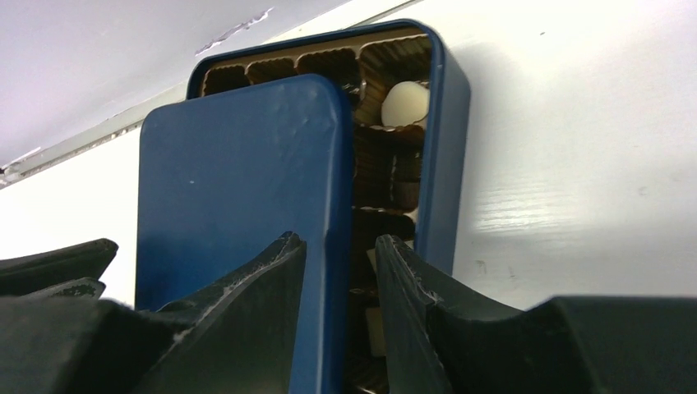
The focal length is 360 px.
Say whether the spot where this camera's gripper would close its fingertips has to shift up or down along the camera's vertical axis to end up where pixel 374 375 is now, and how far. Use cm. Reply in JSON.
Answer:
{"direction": "down", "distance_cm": 7.8}

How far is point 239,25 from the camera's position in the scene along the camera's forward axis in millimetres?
312

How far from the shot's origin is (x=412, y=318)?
0.248ft

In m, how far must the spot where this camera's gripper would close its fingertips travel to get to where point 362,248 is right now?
0.05

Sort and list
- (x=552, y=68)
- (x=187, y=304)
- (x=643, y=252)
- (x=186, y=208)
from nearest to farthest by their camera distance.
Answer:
(x=187, y=304) → (x=643, y=252) → (x=552, y=68) → (x=186, y=208)

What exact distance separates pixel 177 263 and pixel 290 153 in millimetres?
115

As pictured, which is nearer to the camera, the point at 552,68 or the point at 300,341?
the point at 300,341

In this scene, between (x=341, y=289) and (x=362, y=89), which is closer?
(x=341, y=289)

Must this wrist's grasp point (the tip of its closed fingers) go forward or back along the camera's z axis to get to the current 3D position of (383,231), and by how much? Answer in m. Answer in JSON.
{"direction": "forward", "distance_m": 0.056}

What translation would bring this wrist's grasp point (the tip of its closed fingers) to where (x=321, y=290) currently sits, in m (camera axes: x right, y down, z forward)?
(-0.008, 0.024, 0.010)

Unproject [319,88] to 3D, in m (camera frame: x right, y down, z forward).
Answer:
(-0.013, -0.051, 0.169)

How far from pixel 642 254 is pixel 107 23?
401mm

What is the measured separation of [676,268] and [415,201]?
120mm

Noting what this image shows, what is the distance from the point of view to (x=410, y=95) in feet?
0.66

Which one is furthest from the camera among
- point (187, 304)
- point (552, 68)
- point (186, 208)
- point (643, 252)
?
point (186, 208)

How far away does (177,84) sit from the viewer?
1.258ft

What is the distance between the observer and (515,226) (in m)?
0.19

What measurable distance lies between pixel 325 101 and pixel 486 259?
12.0 cm

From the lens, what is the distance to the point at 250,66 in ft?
0.76

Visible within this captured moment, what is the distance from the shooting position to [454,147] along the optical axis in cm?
18.3

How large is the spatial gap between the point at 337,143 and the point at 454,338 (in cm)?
12.3

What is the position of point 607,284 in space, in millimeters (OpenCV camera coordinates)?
(122, 41, 164)

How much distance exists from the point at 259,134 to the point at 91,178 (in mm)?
376

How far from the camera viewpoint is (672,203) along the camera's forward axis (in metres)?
0.15

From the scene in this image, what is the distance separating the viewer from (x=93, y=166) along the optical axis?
44.8 centimetres

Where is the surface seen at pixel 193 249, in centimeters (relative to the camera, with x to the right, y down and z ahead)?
(-9.4, 3.3, 21.9)

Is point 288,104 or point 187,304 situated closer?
point 187,304
